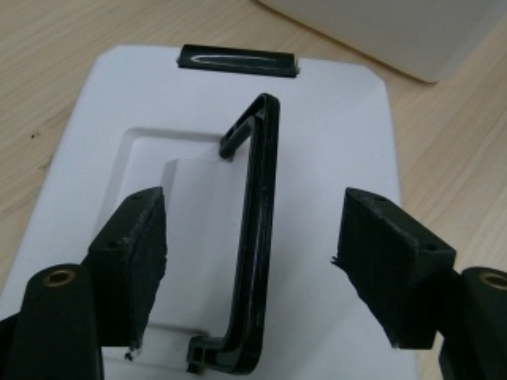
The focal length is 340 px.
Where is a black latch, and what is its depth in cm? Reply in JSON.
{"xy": [241, 59], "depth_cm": 19.9}
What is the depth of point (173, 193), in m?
0.171
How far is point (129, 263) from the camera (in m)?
0.070
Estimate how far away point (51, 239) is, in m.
0.159
